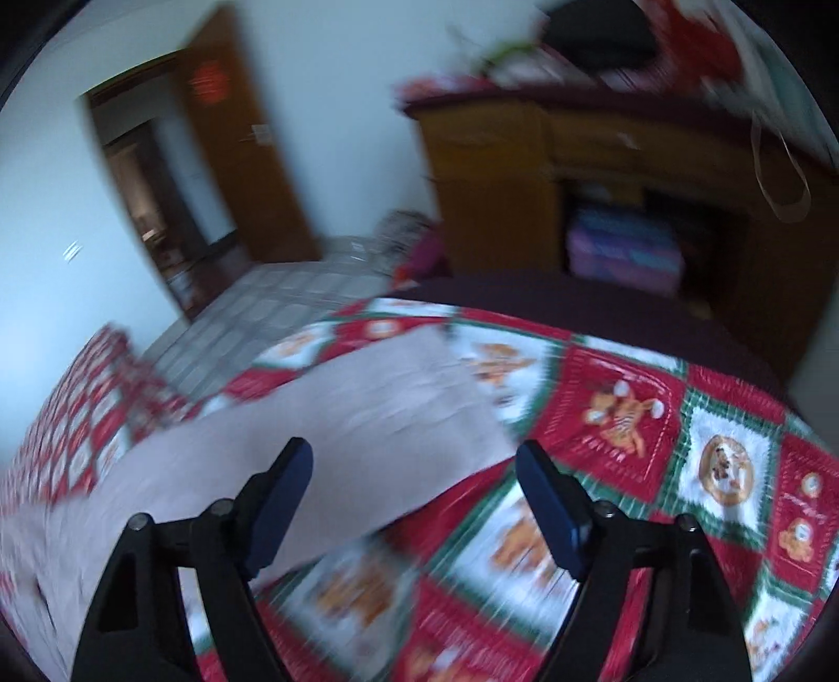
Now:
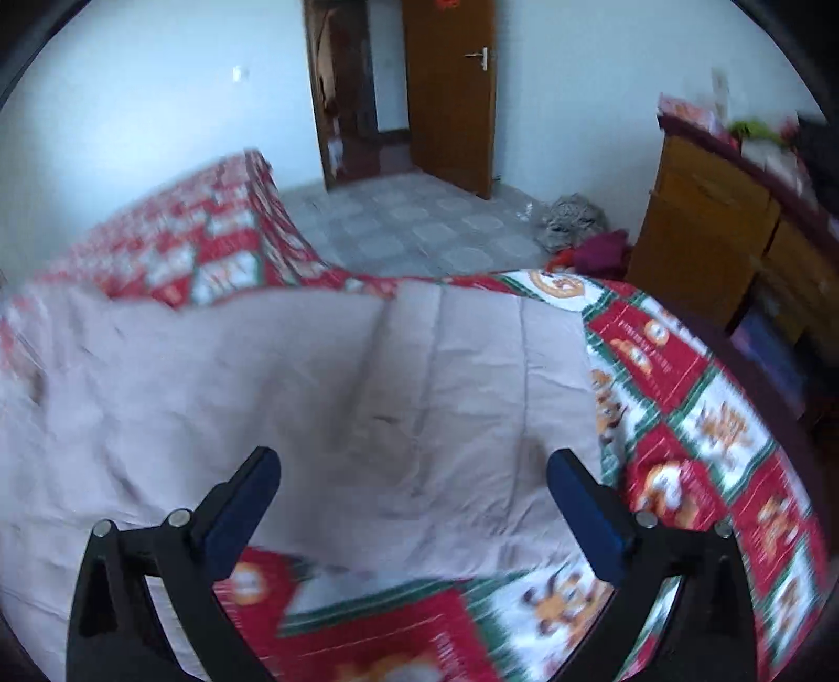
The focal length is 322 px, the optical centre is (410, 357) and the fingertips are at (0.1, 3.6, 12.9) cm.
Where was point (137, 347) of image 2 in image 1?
[76, 527]
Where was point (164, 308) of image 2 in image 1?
[81, 495]
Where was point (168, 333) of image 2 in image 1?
[90, 508]
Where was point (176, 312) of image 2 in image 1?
[88, 494]
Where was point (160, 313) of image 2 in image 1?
[79, 500]
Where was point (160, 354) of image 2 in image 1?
[90, 524]
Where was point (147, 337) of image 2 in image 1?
[80, 517]
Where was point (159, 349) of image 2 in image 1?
[89, 521]
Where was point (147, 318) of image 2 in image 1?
[75, 505]
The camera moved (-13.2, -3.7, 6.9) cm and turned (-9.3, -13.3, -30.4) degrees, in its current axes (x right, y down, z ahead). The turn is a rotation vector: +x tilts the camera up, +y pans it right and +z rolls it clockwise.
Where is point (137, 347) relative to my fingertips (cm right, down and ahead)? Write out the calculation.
In image 1: (76, 527)
Lens distortion: too large to triangulate
Depth ≈ 18.0 cm
Right of the camera ≈ -21.0 cm
Down from the camera ≈ -0.7 cm
From the fingertips = (right, down, depth) − fingertips = (-21.0, -0.7, 18.0) − (0.1, 3.6, 12.9) = (-21.1, -4.3, 5.1) cm
If I closed now, would that point be between the fingertips? no
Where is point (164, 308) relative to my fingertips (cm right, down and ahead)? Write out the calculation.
In image 1: (81, 495)
Lens distortion: too large to triangulate
Depth ≈ 22.2 cm
Right of the camera ≈ -21.9 cm
Down from the camera ≈ -4.4 cm
From the fingertips = (right, down, depth) − fingertips = (-21.9, -4.4, 22.2) − (0.1, 3.6, 12.9) = (-22.0, -8.0, 9.3) cm
If I closed now, would that point be between the fingertips? no
